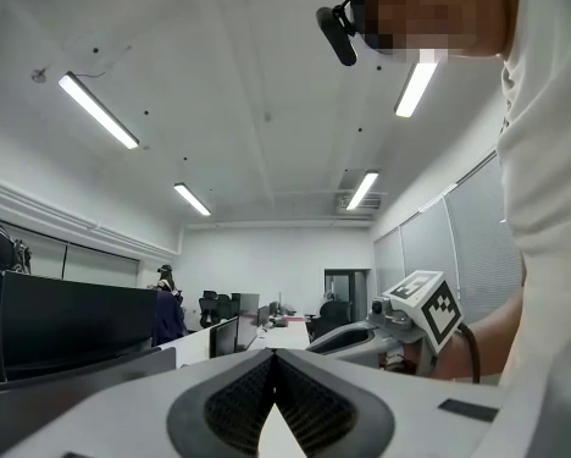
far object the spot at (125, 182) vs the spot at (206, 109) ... the spot at (125, 182)
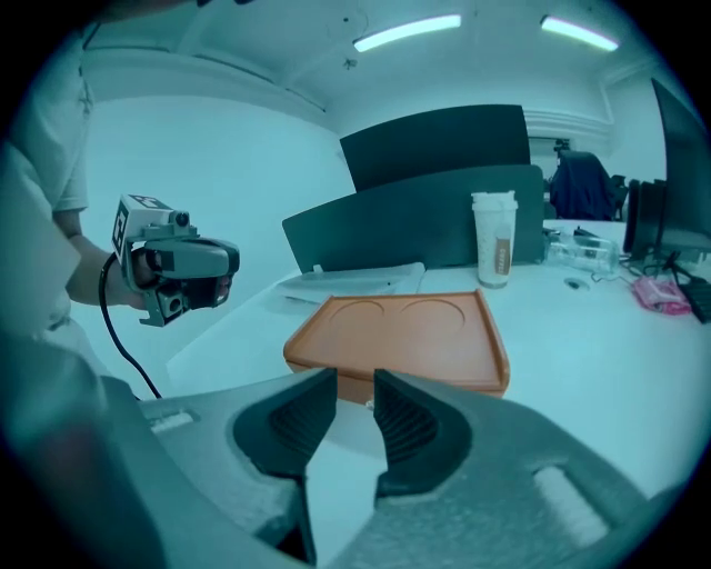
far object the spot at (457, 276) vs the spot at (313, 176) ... the spot at (313, 176)
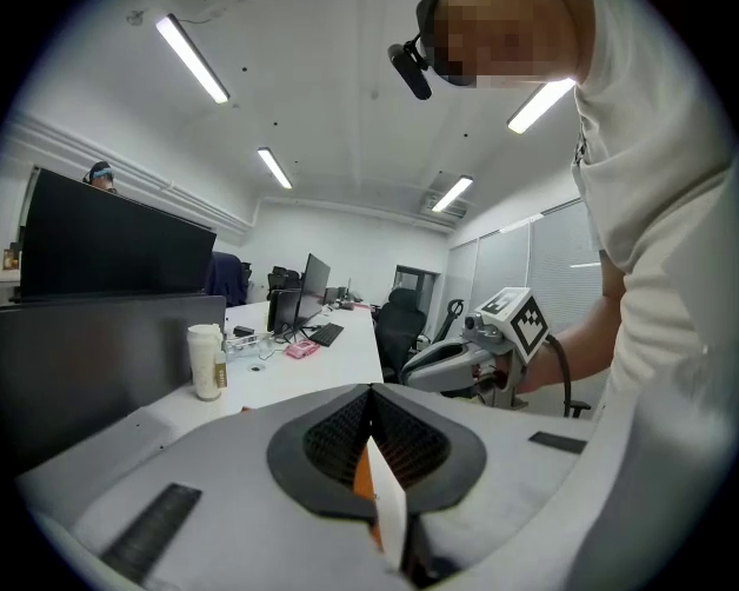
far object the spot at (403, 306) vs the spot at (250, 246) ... the spot at (250, 246)
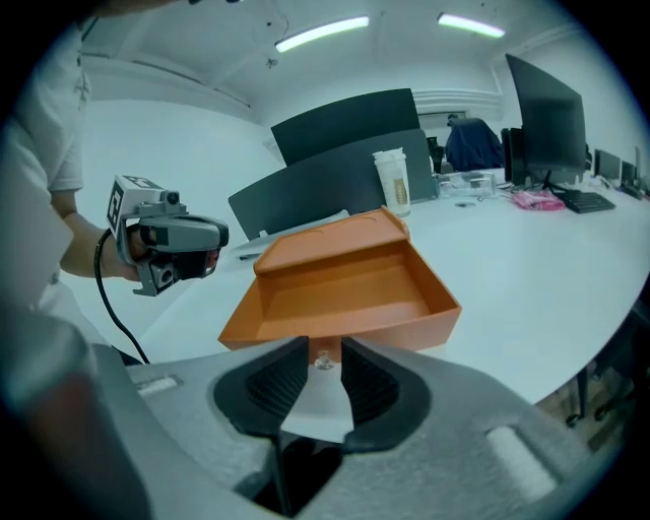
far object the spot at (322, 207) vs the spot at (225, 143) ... the spot at (225, 143)
